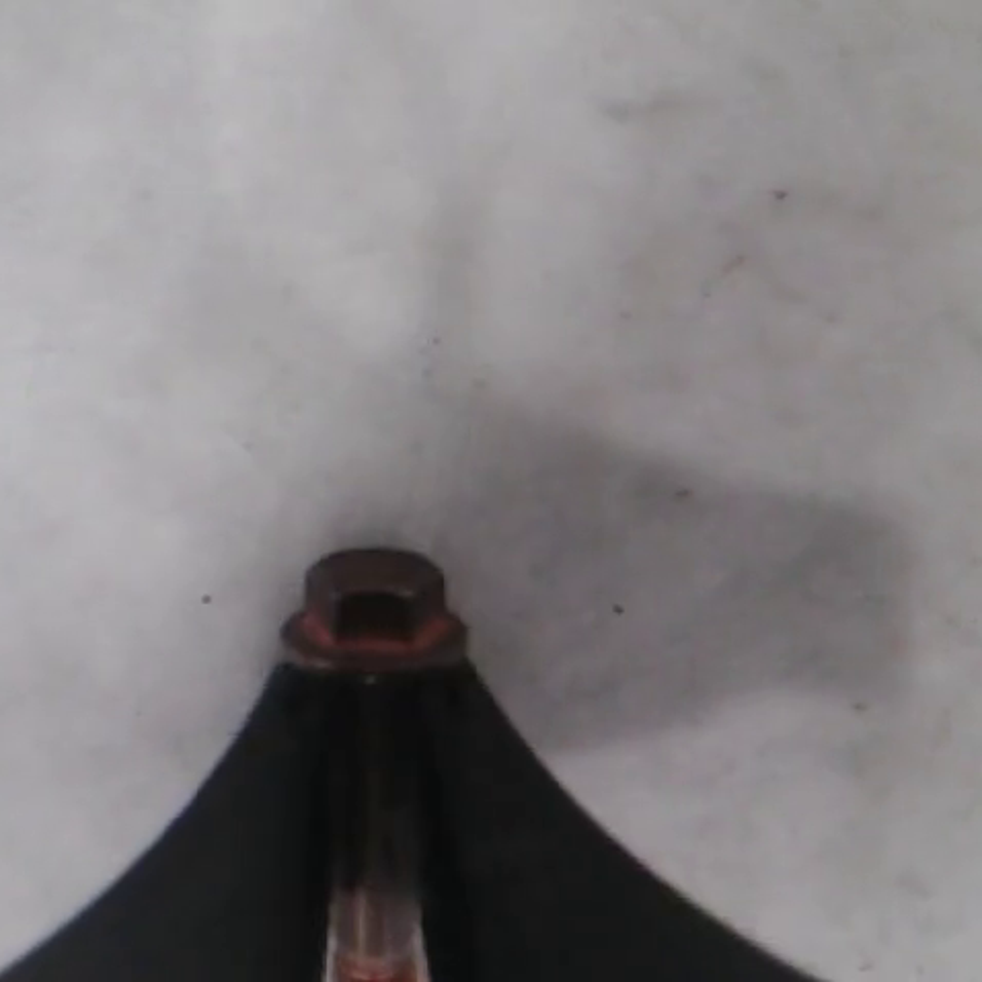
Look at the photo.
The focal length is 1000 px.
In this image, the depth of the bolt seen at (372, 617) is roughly 0.109 m.
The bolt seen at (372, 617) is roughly 0.017 m across.
